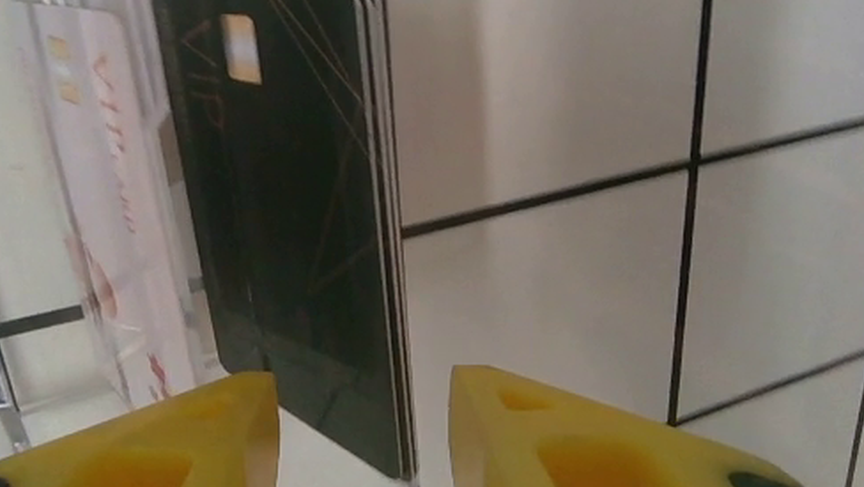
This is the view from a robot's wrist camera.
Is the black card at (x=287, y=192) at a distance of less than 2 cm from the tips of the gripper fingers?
No
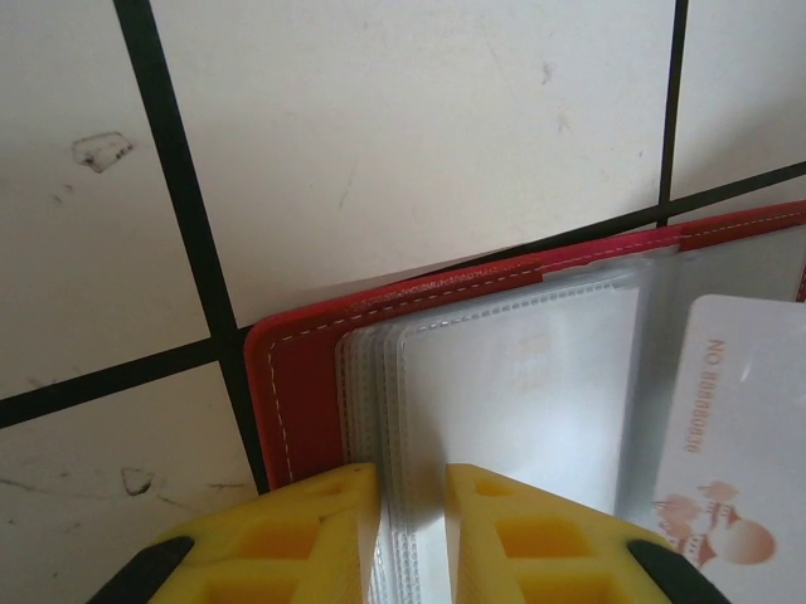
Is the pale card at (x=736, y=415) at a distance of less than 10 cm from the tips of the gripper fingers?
Yes
